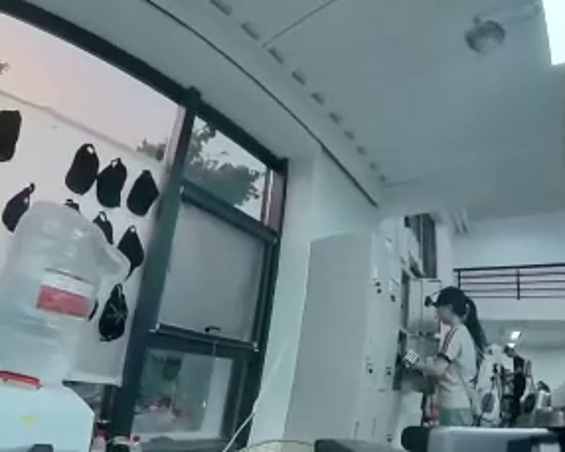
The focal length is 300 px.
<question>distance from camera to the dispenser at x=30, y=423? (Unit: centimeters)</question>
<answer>37.7 centimeters</answer>
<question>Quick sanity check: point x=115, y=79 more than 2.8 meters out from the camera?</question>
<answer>No</answer>
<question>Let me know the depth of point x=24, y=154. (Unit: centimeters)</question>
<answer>101.4 centimeters</answer>
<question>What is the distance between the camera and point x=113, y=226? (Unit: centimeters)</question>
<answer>129.1 centimeters</answer>
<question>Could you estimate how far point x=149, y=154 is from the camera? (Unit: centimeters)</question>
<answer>156.4 centimeters</answer>
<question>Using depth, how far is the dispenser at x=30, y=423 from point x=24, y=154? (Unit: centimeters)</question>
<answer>116.1 centimeters</answer>
